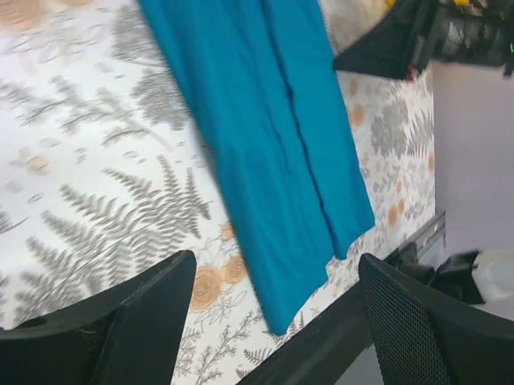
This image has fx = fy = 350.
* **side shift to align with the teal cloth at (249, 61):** left 2.5 centimeters
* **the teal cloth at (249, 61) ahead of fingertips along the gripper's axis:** 23.2 centimeters
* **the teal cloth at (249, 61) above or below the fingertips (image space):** above
